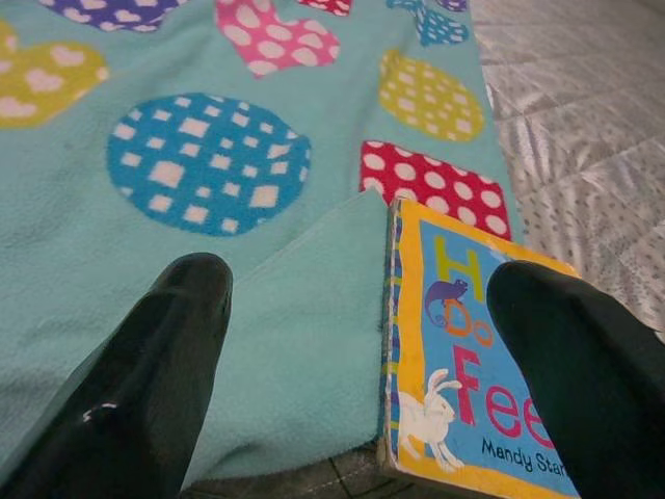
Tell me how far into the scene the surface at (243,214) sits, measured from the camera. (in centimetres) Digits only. 27.0
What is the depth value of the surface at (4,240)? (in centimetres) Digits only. 21.2
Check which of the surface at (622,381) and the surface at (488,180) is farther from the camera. surface at (488,180)
